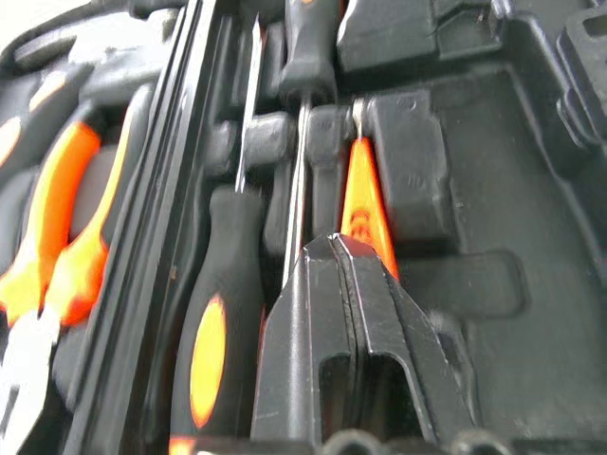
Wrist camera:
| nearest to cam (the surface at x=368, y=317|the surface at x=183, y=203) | surface at x=368, y=317 |
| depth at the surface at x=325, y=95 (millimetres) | 137 |
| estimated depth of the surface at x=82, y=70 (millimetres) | 190 |
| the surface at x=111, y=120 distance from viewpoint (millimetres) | 177 |
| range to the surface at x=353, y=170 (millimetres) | 116 |
